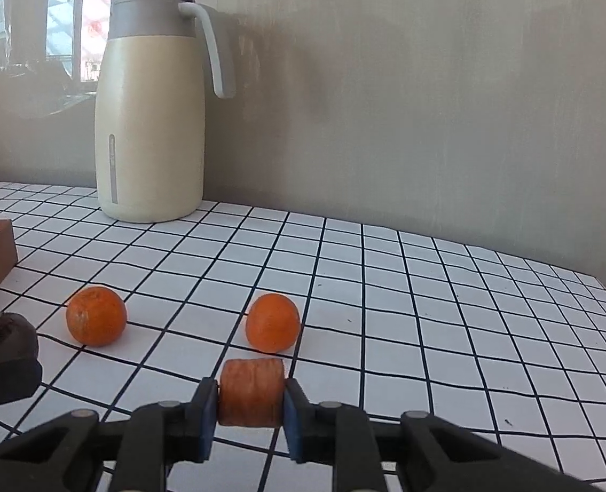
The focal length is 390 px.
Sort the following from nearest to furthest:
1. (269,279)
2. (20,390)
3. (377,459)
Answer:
(377,459), (20,390), (269,279)

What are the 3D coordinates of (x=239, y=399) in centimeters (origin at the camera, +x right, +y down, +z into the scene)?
(-2.1, 5.2, 12.6)

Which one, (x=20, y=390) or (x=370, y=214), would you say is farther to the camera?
(x=370, y=214)

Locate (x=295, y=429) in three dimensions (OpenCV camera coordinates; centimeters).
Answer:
(-0.1, 4.9, 9.8)

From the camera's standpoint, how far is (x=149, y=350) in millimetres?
246

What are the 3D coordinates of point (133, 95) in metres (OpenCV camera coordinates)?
(-0.174, -0.166, 0.378)

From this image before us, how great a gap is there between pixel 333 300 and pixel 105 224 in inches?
10.94

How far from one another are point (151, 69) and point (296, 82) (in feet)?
0.620

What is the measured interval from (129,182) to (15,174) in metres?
0.379

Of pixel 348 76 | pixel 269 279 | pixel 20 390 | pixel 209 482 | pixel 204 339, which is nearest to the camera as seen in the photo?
pixel 20 390

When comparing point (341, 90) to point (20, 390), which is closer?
point (20, 390)

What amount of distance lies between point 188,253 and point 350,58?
31.5 centimetres

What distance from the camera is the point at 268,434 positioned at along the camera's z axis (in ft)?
0.658

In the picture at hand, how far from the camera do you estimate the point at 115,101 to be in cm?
38.2

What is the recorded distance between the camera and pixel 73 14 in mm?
469

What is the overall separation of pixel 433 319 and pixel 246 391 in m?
0.243

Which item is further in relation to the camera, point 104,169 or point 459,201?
point 459,201

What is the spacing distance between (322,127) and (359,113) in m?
0.052

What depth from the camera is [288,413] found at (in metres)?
0.112

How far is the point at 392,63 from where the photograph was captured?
0.462 metres

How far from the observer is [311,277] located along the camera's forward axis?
0.368m

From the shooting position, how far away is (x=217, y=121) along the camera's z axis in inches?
20.34

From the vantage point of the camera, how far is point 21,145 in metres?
0.562
